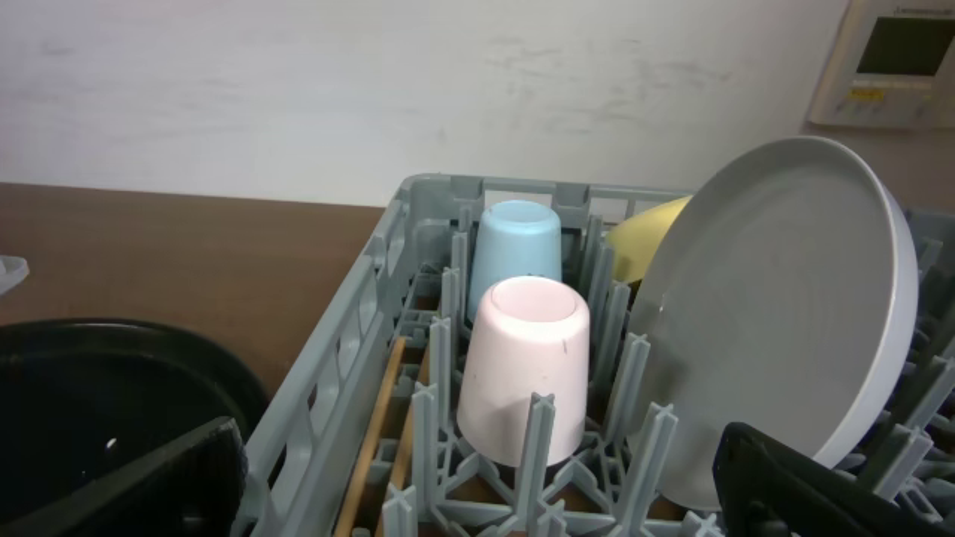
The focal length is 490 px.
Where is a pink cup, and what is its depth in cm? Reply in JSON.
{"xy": [528, 349], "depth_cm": 23.0}
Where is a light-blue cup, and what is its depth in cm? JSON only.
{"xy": [518, 231], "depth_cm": 32.8}
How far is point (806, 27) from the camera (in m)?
0.50
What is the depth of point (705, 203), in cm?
29.7
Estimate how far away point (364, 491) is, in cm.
26.0
